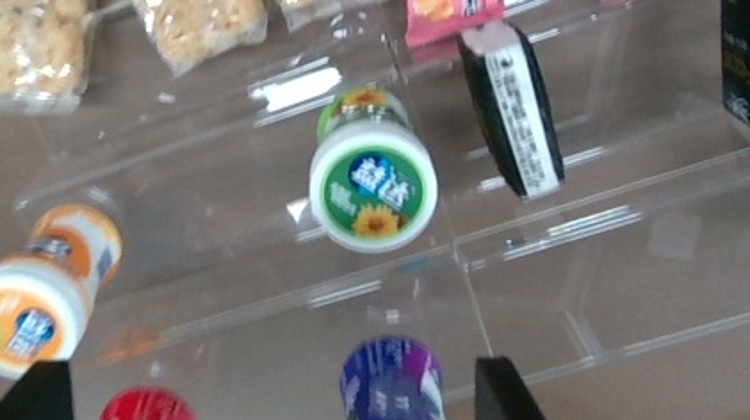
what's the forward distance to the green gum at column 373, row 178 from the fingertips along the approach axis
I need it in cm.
about 14.1 centimetres

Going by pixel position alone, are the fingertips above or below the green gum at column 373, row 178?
below

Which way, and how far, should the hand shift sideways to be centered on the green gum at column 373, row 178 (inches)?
1.2 inches right

